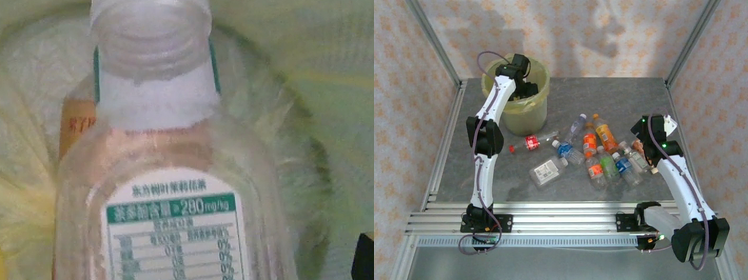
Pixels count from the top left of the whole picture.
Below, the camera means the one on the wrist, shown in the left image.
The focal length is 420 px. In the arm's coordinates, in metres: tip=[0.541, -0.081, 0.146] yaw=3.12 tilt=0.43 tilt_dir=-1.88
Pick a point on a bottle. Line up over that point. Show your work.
Bottle: at (158, 196)
Going straight down, the gripper lands at: (177, 249)
Offset right in the image ≈ -0.004 m
Offset up in the image ≈ 0.013 m
Image right, in the arm's axes = (cos(yaw), sin(yaw)) = (cos(3.12), sin(3.12)) = (-1.000, 0.022)
Image up, in the arm's axes = (-sin(yaw), cos(yaw)) = (-0.022, -1.000)
Move = offset right × image right + offset up × image up = -0.004 × (-1.000, 0.022) + 0.013 × (-0.022, -1.000) = (0.004, -0.013) m
Target = tip + move = (0.541, -0.081) + (0.004, -0.013) = (0.545, -0.094) m
Length of the move = √(0.004² + (-0.013)²) = 0.014 m
Lined up to begin with (within 0.02 m)? 0.014 < 0.02, so yes
